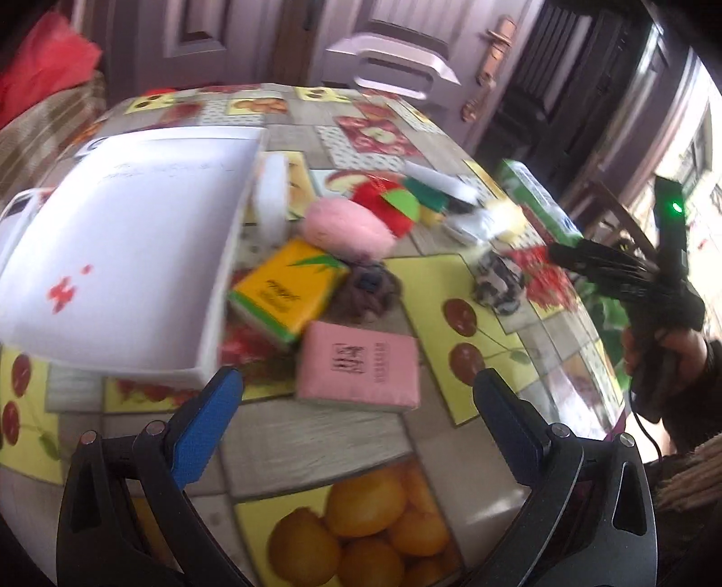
Of the two, point <560, 403> and point <292, 105>, the one nearest the camera is point <560, 403>.
Point <347, 433> is at a depth of 16.1 cm.
From the lens, point <342, 515> is about 12.5 cm away.
Out of point <415, 77> and point <595, 273>, the one further from the camera is point <415, 77>.
The photo places point <514, 340> at a depth of 24.5 cm.
The direct distance between point <347, 433> and point <415, 77> works out to 109.2 cm.
